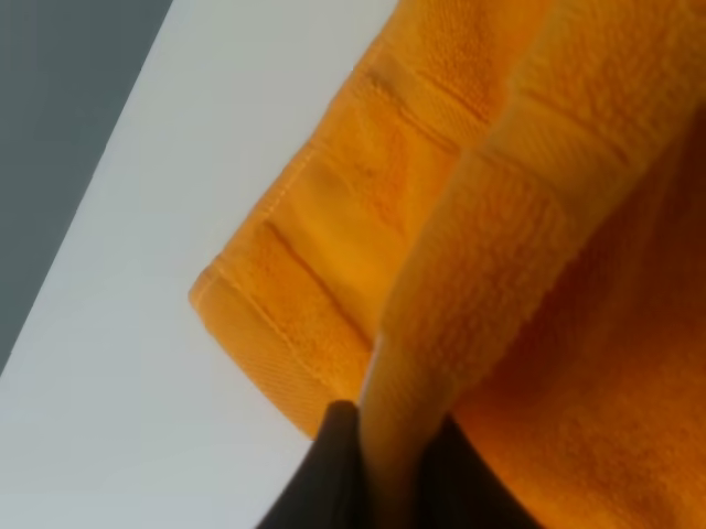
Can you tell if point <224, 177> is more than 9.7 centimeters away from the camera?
Yes
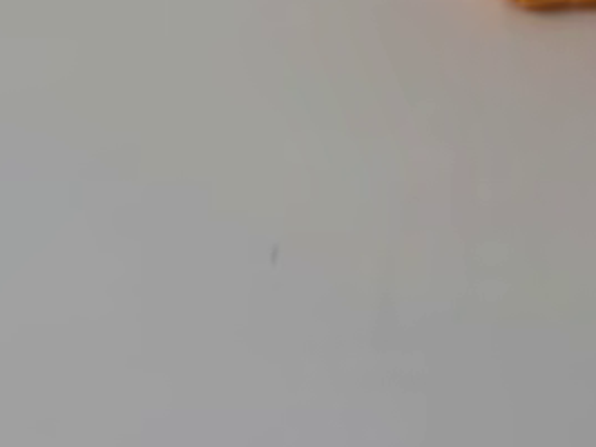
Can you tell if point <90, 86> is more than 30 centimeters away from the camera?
Yes
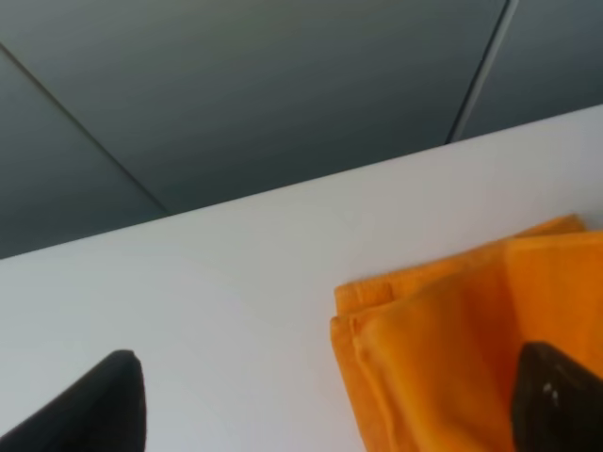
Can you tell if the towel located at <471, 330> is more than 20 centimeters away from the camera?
Yes
